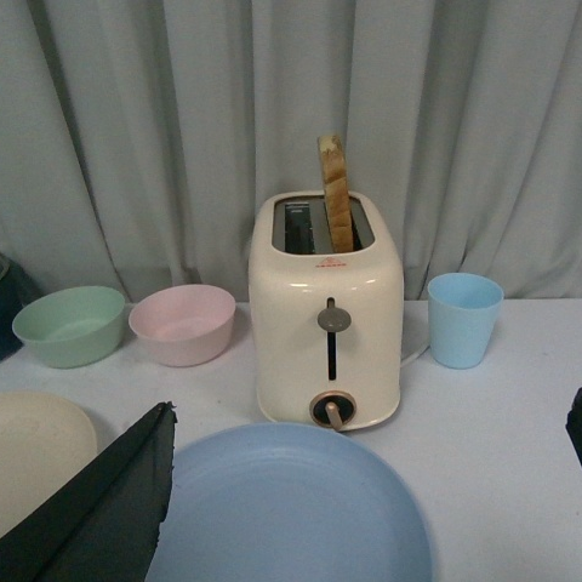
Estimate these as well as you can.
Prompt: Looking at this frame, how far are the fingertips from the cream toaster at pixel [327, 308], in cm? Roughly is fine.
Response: 26 cm

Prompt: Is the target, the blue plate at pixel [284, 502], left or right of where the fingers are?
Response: left

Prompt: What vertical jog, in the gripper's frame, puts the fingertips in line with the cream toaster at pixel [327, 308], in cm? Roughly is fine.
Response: down 12 cm

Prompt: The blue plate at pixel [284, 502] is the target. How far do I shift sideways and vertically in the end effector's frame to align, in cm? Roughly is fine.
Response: left 3 cm; down 25 cm

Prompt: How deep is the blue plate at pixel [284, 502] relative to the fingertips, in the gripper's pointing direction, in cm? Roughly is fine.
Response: 17 cm

